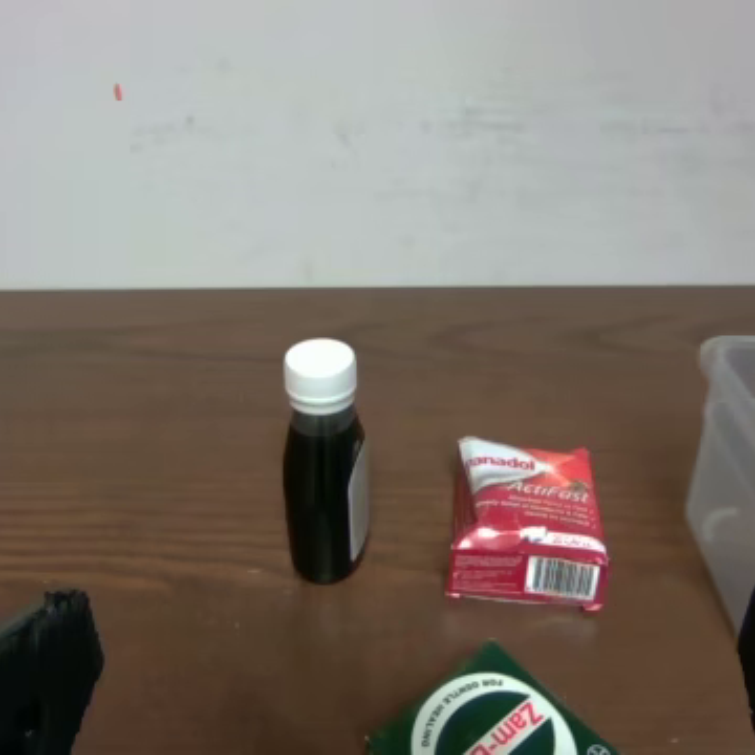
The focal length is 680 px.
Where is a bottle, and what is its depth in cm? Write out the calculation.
Location: (326, 489)
Endpoints: (284, 460), (365, 460)
Size in the image = 365 - 284 = 81 px
Physical size ≈ 3.6 cm
Depth = focal length · physical size / size in the image = 680 · 3.6 / 81 = 30.2 cm
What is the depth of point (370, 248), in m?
0.60
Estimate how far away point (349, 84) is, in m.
0.53
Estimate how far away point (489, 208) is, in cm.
58.2
